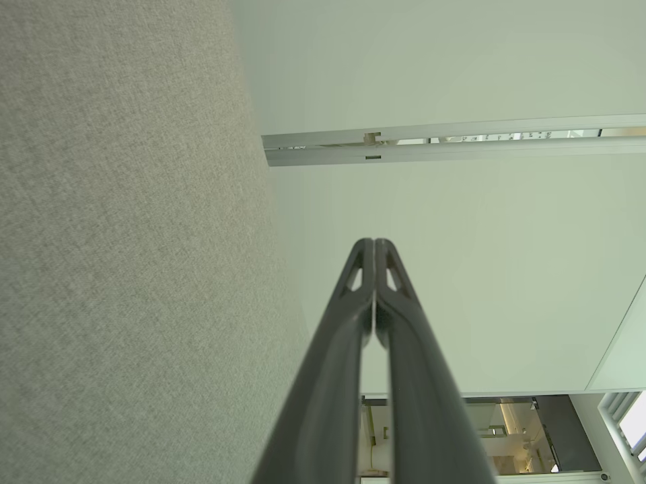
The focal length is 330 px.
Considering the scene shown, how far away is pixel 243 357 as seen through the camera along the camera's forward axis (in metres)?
0.320

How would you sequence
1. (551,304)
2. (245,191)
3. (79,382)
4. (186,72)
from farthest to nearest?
1. (551,304)
2. (245,191)
3. (186,72)
4. (79,382)

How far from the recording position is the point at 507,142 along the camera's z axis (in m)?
0.664

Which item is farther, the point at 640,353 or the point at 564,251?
the point at 640,353

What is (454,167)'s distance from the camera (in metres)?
0.711

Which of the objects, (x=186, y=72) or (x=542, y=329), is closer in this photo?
(x=186, y=72)

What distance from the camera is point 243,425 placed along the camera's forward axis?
31.8 cm

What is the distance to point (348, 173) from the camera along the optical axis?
0.760m

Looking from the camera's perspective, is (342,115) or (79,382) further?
(342,115)

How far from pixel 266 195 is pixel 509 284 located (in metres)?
0.787

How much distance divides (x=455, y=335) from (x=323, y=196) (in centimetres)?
63.7

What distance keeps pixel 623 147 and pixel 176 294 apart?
0.895 m

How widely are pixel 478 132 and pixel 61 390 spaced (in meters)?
0.738

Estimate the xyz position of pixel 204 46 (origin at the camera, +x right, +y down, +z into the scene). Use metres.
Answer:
(-0.098, -0.163, 0.274)

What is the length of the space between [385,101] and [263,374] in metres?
0.558

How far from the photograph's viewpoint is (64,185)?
16.0cm

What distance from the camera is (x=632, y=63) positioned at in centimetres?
52.9

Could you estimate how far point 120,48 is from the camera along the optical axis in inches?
7.45

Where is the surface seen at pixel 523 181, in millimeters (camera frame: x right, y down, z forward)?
(468, -143, 704)

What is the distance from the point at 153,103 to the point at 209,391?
0.212 m

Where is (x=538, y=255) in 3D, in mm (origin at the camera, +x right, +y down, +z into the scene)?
(581, 38, 813)

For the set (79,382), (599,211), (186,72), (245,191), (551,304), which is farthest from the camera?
(551,304)

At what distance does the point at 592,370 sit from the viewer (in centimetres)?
103.0
